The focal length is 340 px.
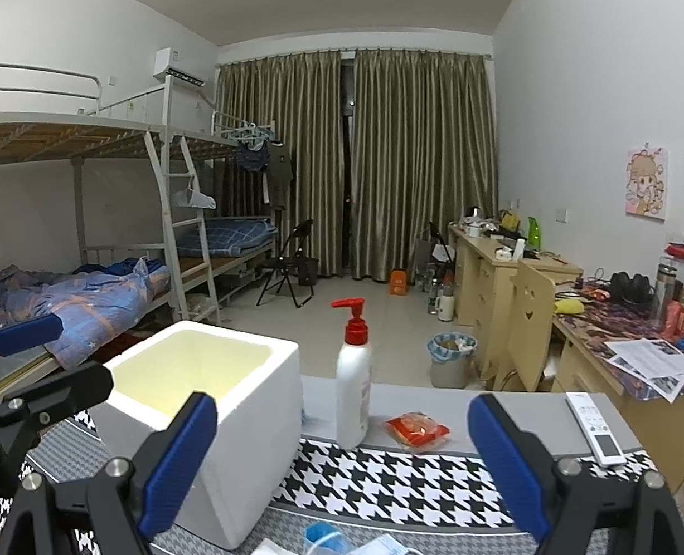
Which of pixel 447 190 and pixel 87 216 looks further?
pixel 447 190

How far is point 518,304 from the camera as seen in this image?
1217 millimetres

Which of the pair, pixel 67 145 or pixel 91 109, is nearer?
pixel 67 145

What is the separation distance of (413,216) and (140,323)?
9.752ft

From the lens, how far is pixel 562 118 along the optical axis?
176.6 cm

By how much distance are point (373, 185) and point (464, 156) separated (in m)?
1.107

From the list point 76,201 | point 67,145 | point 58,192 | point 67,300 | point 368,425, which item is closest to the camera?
point 368,425

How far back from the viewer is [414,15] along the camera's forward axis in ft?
9.593

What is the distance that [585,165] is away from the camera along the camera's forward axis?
155.1 centimetres

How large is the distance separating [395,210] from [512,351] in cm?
274.1

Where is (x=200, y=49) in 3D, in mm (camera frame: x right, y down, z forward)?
(-1741, -2882, 3284)

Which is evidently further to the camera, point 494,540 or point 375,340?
point 375,340

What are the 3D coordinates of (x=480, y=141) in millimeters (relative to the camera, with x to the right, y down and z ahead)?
(1548, -1564, 3421)

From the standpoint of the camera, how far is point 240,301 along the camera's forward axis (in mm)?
3246

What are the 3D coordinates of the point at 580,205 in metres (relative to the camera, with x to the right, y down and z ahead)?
(1.420, -0.461, 1.648)

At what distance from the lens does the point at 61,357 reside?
1.063 m

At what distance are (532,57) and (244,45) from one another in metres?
3.405

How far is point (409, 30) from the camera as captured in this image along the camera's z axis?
127.23 inches

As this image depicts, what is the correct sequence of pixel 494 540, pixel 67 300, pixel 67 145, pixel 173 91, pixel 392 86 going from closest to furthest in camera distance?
1. pixel 494 540
2. pixel 67 300
3. pixel 67 145
4. pixel 173 91
5. pixel 392 86

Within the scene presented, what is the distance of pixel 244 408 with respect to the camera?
10.37 inches

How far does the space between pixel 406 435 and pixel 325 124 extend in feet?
12.592

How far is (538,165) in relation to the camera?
7.482 feet

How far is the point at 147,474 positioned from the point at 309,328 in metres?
2.636
